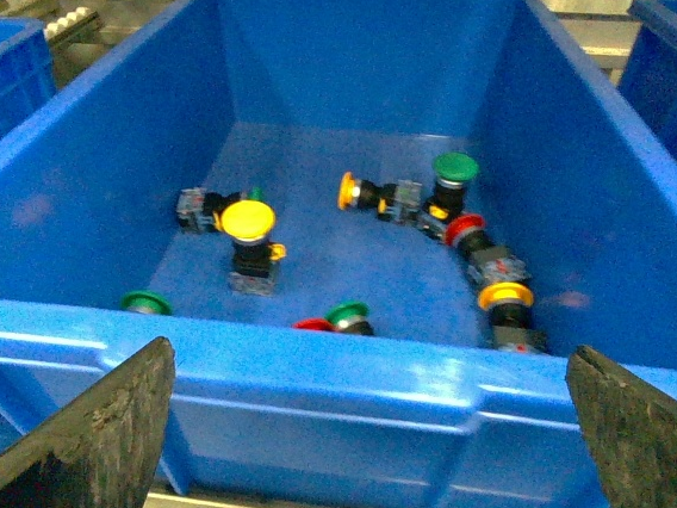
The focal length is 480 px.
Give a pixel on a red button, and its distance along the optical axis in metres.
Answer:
(460, 227), 0.419 metres

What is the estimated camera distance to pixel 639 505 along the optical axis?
82mm

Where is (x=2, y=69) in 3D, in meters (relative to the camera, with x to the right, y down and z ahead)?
(-0.306, -0.168, 0.418)

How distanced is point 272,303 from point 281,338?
0.23 metres

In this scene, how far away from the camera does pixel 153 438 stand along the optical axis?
89 mm

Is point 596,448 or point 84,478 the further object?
point 596,448

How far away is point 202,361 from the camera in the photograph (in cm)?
14.6

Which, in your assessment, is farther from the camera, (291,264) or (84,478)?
(291,264)

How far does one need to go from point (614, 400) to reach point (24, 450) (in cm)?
9.6

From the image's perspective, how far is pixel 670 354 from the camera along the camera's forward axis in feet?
0.68

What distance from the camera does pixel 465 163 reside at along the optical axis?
429mm

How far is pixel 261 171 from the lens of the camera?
53.2 centimetres

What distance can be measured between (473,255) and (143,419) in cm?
34.0

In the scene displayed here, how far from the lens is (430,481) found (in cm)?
21.0

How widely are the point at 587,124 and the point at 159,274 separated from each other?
0.34 meters

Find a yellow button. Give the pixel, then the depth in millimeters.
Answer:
(247, 217), 357 millimeters

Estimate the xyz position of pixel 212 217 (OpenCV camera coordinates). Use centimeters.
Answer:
(-11.3, -3.3, 42.5)

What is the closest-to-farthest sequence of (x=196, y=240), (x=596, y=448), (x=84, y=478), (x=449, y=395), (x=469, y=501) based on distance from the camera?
1. (x=84, y=478)
2. (x=596, y=448)
3. (x=449, y=395)
4. (x=469, y=501)
5. (x=196, y=240)

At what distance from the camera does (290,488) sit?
24.4 centimetres
